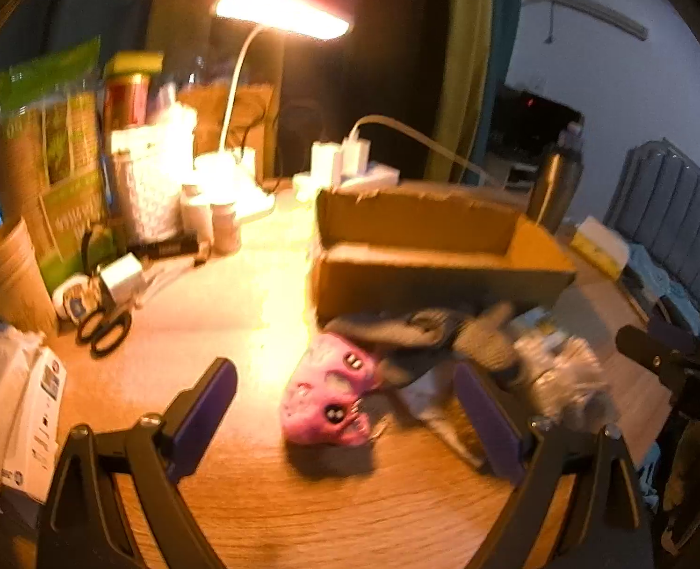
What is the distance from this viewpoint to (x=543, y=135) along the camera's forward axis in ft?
4.359

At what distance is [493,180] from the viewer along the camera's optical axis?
3.767 ft

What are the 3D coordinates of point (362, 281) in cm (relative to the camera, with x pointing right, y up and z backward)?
(0.9, 0.2, -20.3)

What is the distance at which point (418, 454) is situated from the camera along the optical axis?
0.509 ft

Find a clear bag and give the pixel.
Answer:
[560, 380]

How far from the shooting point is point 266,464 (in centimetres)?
13.9

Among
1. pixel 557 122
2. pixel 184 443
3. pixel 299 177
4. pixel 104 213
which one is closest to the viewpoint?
pixel 184 443

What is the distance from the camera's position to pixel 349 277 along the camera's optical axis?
0.199m

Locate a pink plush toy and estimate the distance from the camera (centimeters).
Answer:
(331,396), 15.2 centimeters

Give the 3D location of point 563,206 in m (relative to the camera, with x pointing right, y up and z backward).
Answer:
(0.396, 0.144, -0.408)

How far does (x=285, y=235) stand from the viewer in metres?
0.334

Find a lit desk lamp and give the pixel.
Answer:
[279,15]

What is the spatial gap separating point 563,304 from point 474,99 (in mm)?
925

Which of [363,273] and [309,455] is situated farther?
[363,273]

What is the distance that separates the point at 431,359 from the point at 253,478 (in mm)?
136

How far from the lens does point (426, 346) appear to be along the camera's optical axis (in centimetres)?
17.3

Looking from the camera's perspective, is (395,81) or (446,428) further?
(395,81)

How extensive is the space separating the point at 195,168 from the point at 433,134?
86.9cm

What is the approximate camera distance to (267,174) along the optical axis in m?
0.517

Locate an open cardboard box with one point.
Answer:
[429, 262]

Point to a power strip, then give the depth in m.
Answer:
[378,176], 0.470 m

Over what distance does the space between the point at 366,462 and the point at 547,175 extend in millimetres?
522
